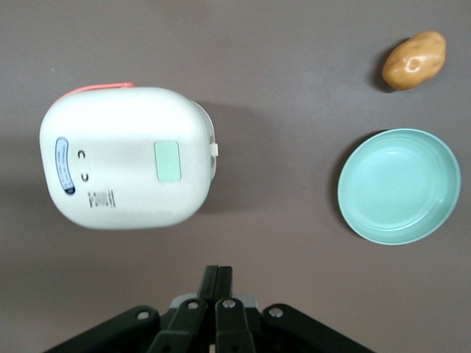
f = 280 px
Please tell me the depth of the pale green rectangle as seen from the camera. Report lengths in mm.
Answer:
305
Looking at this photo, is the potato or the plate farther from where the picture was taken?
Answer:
plate
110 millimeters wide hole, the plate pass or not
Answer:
nope
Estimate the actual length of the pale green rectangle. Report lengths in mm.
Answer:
45
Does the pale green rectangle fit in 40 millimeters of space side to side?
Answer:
yep
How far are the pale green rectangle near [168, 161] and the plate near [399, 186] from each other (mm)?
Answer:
391
